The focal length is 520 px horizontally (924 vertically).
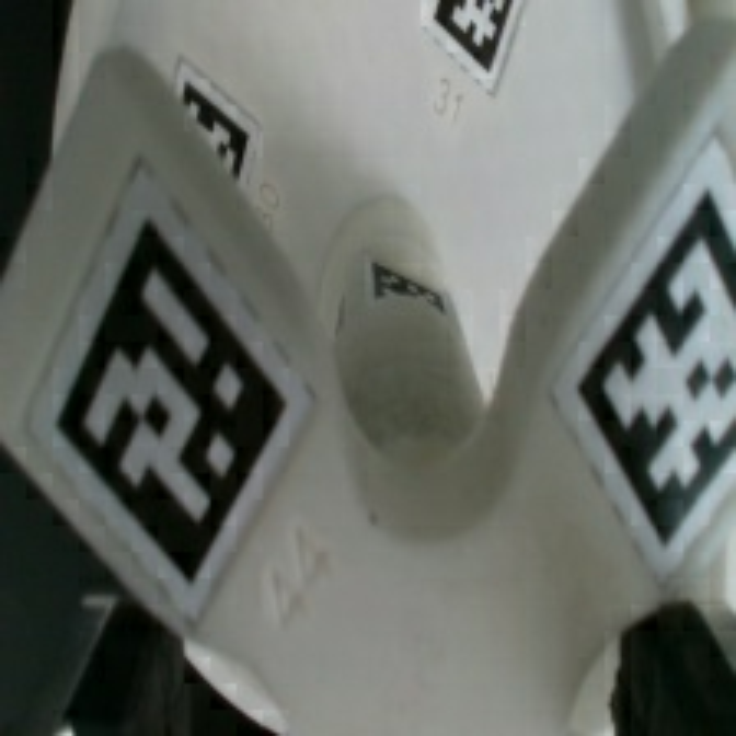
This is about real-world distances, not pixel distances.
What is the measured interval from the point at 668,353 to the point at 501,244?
112mm

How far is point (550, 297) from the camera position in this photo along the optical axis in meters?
0.070

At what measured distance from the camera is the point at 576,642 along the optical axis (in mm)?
77

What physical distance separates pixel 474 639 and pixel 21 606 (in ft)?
0.661

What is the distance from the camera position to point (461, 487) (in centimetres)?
7.2

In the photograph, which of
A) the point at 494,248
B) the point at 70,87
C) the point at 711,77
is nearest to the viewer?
the point at 711,77

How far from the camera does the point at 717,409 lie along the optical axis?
6.9 centimetres

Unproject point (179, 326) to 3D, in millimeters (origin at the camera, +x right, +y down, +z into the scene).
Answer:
(-24, -2, 64)

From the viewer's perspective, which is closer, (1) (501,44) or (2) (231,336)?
(2) (231,336)

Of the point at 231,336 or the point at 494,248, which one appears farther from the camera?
the point at 494,248

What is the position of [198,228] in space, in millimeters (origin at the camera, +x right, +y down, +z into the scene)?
(-21, -9, 62)

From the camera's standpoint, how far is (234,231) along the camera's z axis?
0.063 metres

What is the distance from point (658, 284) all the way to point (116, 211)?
0.066m

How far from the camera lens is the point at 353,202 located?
171mm

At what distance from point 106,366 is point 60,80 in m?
0.110

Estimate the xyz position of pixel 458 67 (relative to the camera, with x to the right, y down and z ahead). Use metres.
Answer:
(0.027, -0.052, 0.163)

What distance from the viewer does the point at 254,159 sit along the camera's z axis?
167 mm

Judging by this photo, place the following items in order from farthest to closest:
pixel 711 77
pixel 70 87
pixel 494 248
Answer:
pixel 494 248
pixel 70 87
pixel 711 77

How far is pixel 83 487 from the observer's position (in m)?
0.067

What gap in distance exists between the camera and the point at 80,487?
0.067 m

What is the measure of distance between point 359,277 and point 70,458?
68 mm

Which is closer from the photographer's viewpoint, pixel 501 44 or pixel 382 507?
pixel 382 507
